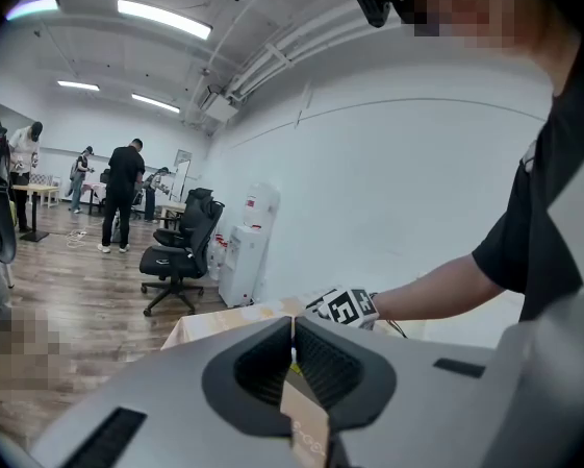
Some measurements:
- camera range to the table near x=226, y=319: 0.39 metres
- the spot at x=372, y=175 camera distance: 0.98 metres
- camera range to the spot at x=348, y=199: 1.08 metres
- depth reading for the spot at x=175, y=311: 1.14 metres
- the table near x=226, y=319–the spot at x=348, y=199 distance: 1.03 metres
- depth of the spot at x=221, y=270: 1.68 metres
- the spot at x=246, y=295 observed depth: 1.59 metres
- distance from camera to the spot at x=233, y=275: 1.44 metres
